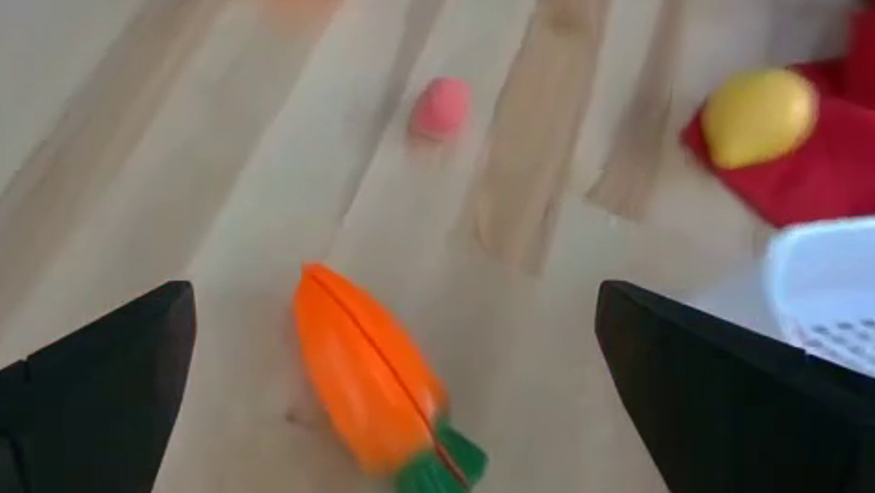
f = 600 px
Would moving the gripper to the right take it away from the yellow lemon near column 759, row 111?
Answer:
no
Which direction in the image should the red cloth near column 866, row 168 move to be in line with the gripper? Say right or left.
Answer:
left
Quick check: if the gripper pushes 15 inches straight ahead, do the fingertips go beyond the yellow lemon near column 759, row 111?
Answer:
yes
